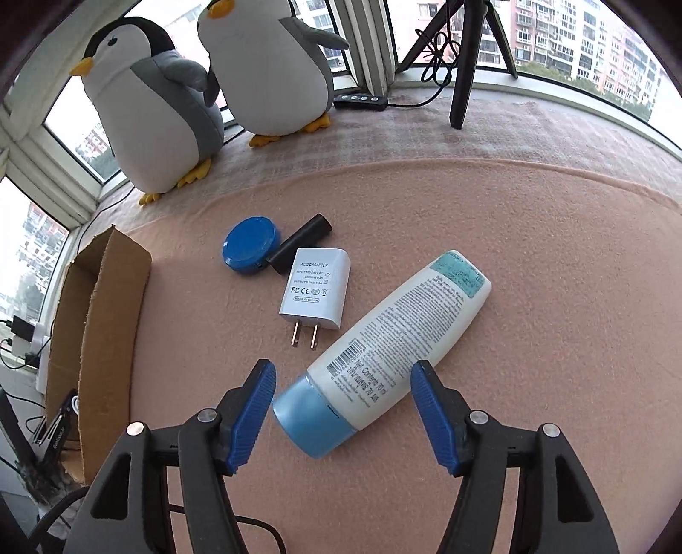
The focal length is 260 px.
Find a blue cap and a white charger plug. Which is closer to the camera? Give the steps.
Blue cap: pixel (304, 412), depth ≈ 11.7 cm
White charger plug: pixel (313, 298), depth ≈ 15.4 cm
Compare the depths: 11.7 < 15.4
Closer to the camera: blue cap
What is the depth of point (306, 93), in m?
0.217
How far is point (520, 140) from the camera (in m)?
0.198
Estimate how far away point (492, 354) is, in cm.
13.8
